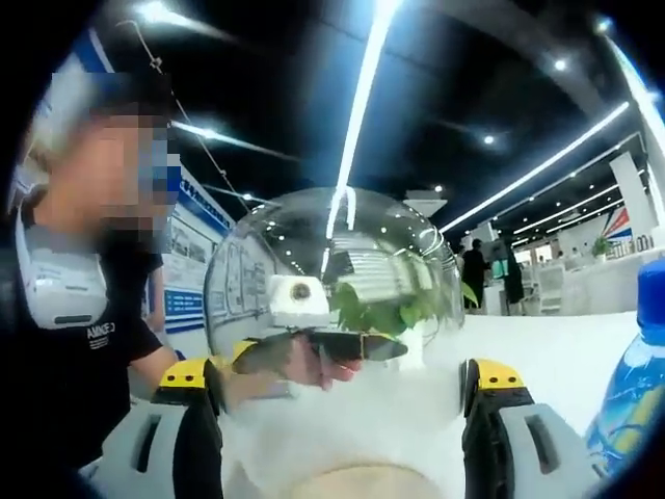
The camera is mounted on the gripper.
closest between the point at (366, 82) and the point at (450, 172) ... The point at (366, 82).
closest between the point at (506, 134) and the point at (189, 135) ... The point at (189, 135).
spatial distance the point at (450, 172) to the point at (378, 187) ... 128 centimeters.
distance from camera to the point at (289, 177) ... 320 centimeters.
depth reading for the point at (378, 187) ... 367 centimeters.
viewer distance to the point at (322, 175) ... 320 centimeters.
